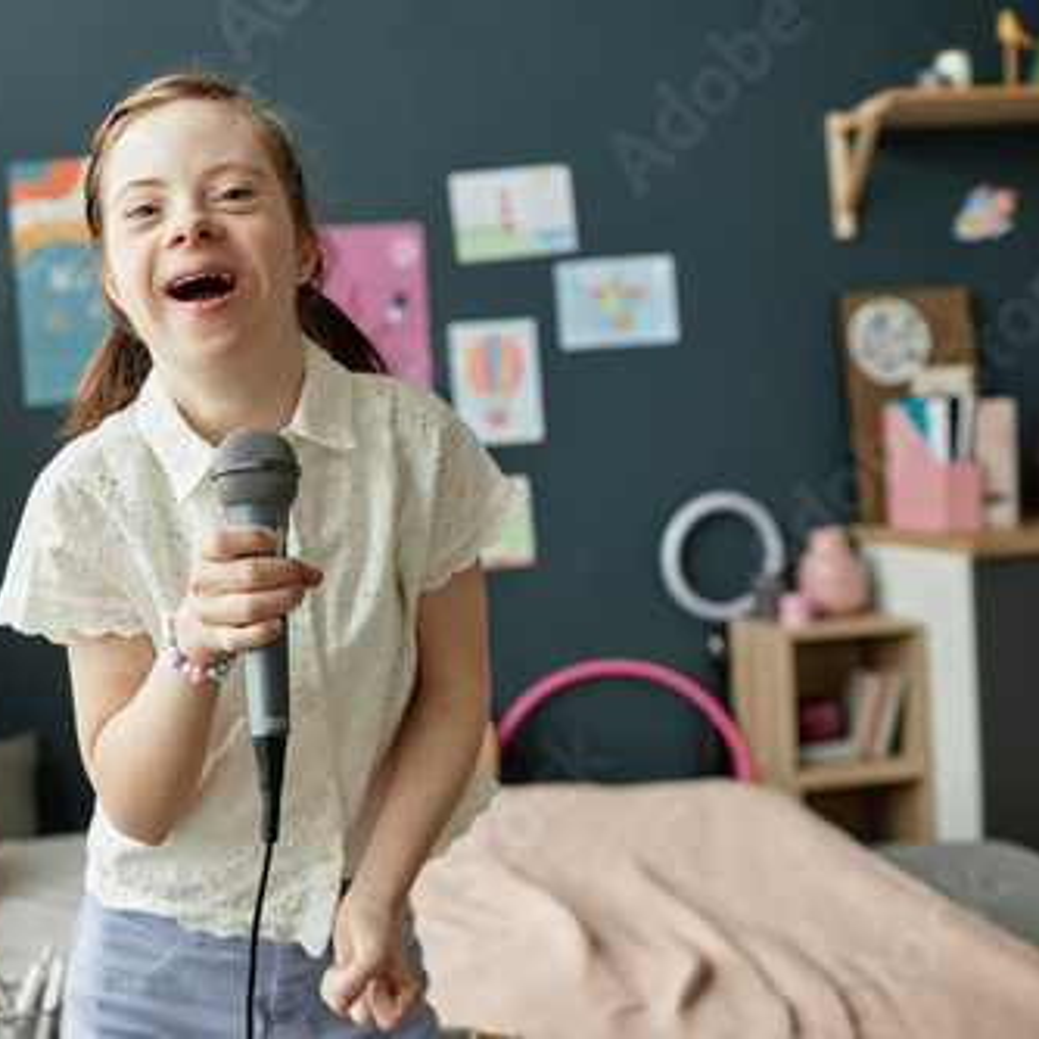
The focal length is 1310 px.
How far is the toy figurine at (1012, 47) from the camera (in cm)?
297.7
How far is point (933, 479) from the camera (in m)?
2.88
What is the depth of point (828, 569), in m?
2.94
